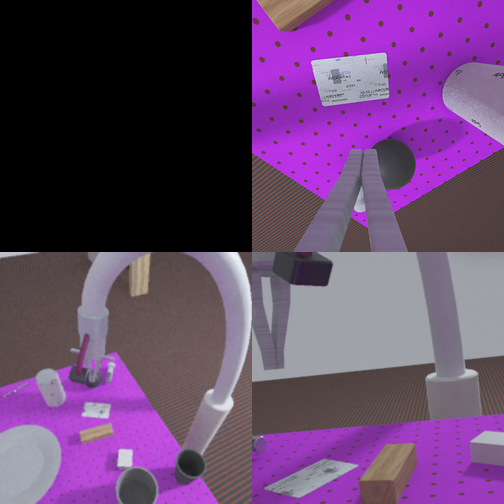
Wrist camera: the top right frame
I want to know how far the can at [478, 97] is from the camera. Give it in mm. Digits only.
146

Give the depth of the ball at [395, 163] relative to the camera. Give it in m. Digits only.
0.179

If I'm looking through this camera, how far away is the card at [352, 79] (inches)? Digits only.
7.4

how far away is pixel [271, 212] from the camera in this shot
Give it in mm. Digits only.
1163

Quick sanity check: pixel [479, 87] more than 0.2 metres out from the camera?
No

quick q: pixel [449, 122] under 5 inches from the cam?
No

